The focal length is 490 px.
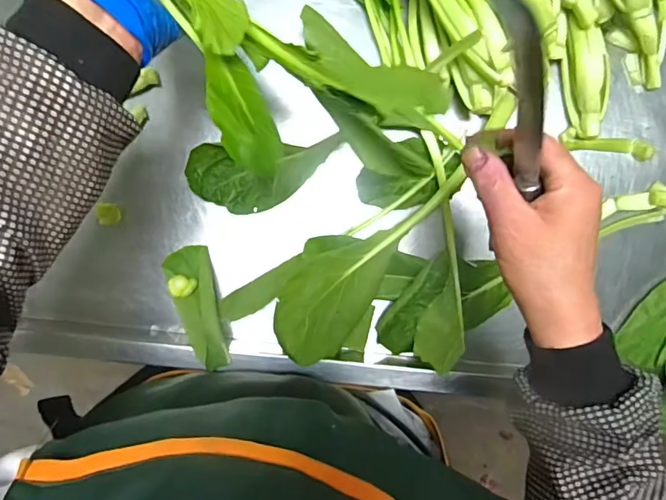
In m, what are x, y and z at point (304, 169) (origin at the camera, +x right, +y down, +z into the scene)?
(-0.027, -0.077, 0.471)

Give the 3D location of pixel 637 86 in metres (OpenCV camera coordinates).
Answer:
(0.305, -0.163, 0.490)

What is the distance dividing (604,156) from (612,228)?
7.2 cm

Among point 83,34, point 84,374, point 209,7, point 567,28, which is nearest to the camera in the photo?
point 83,34

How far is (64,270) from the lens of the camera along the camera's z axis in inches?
19.16

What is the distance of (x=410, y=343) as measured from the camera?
478mm

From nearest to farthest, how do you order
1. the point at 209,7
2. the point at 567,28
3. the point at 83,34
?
the point at 83,34
the point at 209,7
the point at 567,28

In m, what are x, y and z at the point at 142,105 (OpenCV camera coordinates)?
(-0.183, -0.138, 0.470)

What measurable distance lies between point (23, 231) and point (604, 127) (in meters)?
0.502

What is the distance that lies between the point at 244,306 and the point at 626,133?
415 mm

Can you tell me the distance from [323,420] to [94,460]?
0.105 metres

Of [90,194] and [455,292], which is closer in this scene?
[90,194]

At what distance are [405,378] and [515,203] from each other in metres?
0.243

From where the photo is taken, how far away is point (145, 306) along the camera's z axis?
1.620ft

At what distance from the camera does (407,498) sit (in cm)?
23.2

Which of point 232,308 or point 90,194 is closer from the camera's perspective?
point 90,194

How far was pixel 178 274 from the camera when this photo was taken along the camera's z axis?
48.5 centimetres

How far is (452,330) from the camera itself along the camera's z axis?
1.514 feet

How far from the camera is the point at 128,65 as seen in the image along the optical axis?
284mm

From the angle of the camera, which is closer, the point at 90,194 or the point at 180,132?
the point at 90,194

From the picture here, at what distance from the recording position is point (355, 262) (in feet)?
1.516

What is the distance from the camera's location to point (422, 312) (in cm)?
47.4

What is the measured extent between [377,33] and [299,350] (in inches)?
12.05
